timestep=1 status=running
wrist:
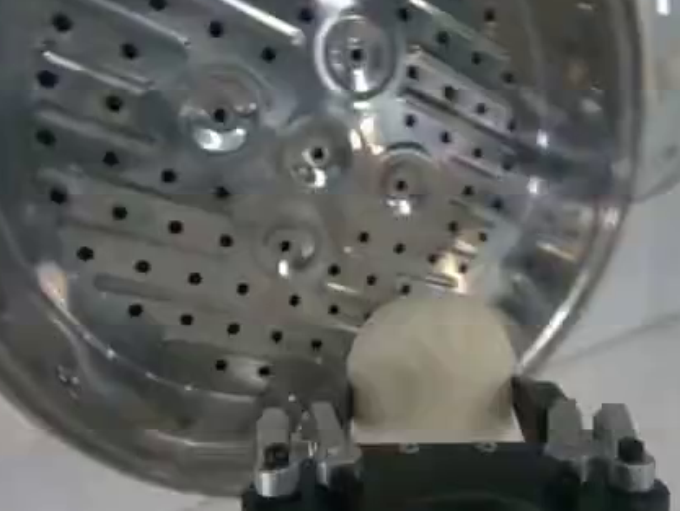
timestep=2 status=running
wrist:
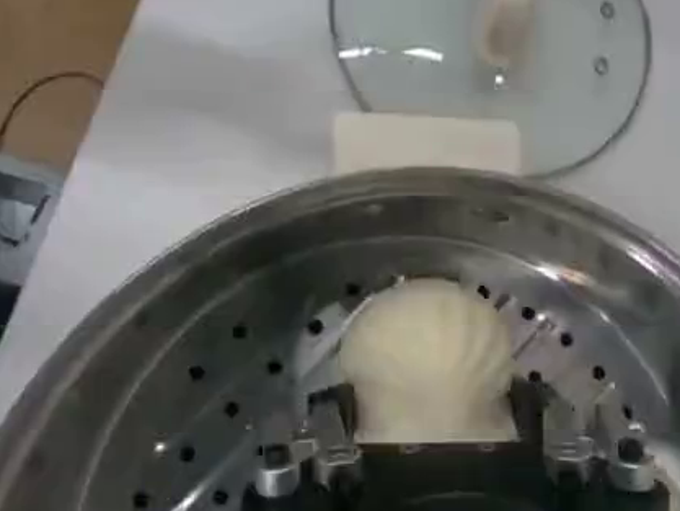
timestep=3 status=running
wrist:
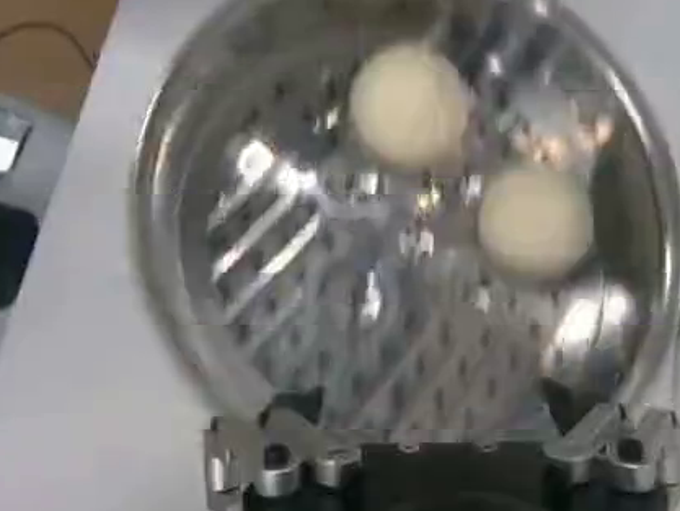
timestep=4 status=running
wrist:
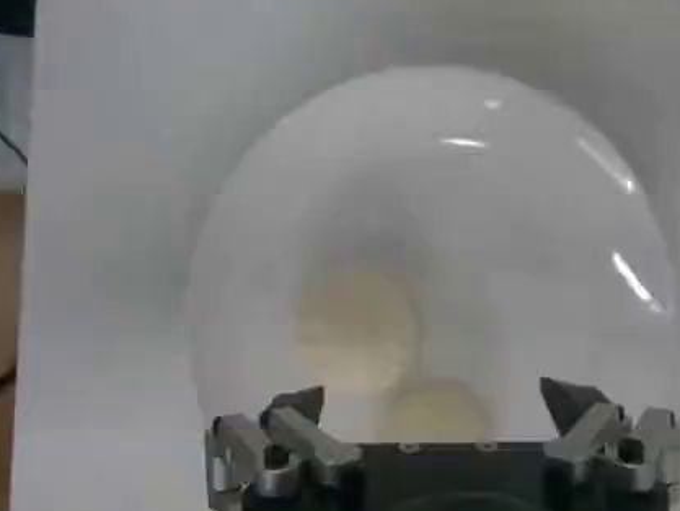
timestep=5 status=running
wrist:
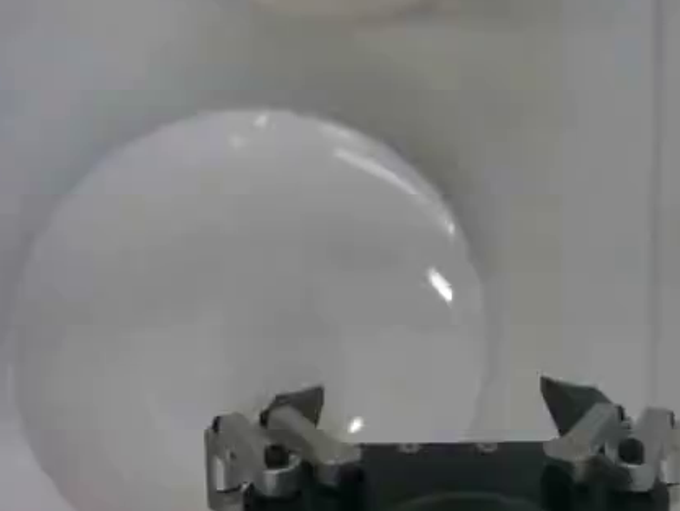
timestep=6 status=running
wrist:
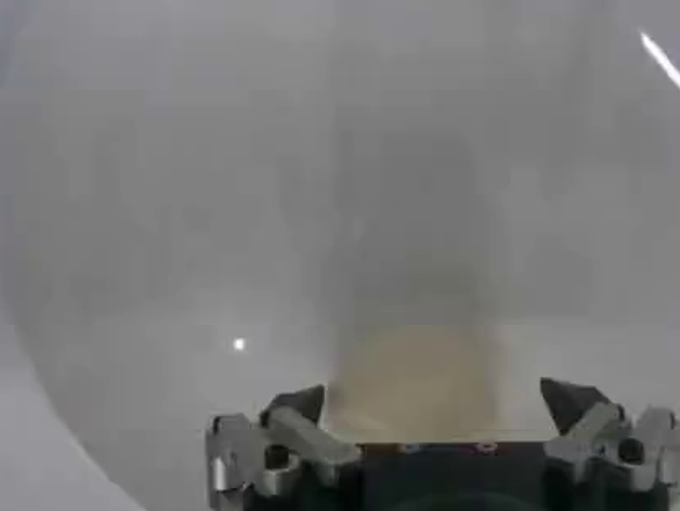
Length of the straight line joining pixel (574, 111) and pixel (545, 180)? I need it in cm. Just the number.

3.3

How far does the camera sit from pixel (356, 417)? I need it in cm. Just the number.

24.2

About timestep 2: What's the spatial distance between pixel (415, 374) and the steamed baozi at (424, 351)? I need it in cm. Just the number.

0.9

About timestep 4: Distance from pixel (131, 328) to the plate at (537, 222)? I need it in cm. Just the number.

26.7

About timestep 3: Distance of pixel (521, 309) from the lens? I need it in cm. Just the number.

33.5

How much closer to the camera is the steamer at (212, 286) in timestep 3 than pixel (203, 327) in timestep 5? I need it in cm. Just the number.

6.1

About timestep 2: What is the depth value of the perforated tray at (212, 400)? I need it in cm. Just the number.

23.6

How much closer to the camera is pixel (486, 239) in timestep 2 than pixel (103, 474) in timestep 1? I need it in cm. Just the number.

21.5

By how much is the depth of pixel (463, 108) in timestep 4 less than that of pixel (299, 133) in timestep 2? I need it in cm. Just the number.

10.5

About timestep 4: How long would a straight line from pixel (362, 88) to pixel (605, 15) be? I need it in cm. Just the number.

18.0

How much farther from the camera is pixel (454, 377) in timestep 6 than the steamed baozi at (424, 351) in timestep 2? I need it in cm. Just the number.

4.7

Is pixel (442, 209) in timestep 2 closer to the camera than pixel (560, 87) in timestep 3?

yes

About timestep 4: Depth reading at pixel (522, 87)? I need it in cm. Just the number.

32.0

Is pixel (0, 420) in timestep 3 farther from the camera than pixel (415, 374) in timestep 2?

yes

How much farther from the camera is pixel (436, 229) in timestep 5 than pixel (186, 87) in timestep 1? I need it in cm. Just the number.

14.6

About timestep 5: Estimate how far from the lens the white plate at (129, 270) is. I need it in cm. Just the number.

37.1

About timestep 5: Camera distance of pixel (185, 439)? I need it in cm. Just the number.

37.5

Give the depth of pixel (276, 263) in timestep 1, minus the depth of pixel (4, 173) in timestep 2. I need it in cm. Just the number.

-65.3

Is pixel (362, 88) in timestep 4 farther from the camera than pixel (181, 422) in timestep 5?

no

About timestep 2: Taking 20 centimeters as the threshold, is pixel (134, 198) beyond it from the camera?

yes

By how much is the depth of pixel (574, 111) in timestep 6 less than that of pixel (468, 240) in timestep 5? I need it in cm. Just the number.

18.7

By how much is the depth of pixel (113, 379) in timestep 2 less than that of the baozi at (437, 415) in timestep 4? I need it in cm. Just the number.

13.2

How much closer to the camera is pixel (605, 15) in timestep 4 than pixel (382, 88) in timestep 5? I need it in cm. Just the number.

6.4

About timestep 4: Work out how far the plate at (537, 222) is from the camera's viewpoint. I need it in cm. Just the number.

34.0

